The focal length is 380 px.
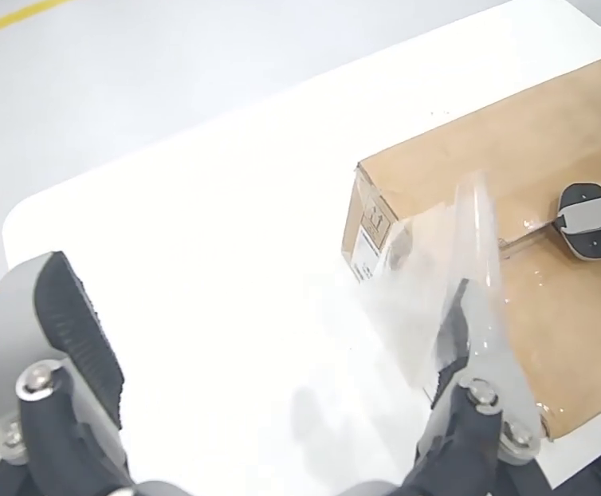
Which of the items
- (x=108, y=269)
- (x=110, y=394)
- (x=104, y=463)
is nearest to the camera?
(x=104, y=463)

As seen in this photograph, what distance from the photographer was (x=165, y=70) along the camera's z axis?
1.512m

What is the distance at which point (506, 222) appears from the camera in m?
0.300

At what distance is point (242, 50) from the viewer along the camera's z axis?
5.129 ft

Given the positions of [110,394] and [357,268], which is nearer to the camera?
[110,394]

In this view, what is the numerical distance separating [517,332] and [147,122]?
4.685 ft

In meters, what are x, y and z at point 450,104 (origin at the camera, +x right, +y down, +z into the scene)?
(0.221, -0.211, 0.581)

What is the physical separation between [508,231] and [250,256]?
0.915 ft

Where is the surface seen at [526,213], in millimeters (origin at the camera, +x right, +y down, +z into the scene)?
(175, -27, 305)

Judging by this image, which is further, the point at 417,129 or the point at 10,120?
the point at 10,120

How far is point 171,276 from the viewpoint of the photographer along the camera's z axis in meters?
0.456

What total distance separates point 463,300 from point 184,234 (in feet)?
1.374

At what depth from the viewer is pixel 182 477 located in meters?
0.357

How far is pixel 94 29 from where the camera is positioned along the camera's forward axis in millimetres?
1640

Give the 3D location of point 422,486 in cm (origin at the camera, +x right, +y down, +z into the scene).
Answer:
(2.2, 4.3, 6.8)

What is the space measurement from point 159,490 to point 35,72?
1.988 meters

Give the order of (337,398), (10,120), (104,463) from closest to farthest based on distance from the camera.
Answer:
(104,463), (337,398), (10,120)

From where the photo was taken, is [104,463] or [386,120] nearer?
[104,463]

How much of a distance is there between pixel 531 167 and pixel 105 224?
1.569ft

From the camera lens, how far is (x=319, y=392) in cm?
39.9

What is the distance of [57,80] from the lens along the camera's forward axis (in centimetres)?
149.3

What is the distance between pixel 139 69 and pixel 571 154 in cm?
161.9

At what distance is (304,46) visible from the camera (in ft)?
5.166
